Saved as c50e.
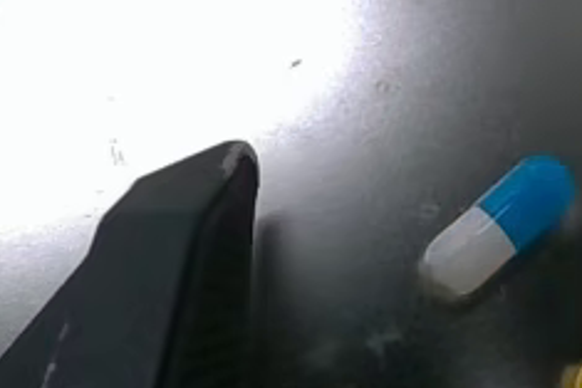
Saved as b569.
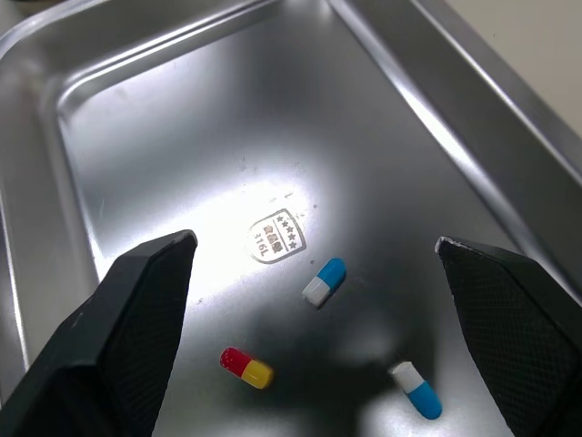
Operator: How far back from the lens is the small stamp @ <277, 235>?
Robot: ~148 mm.
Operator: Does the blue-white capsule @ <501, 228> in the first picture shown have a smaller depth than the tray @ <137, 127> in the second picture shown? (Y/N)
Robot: Y.
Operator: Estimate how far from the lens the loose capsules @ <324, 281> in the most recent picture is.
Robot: ~135 mm.
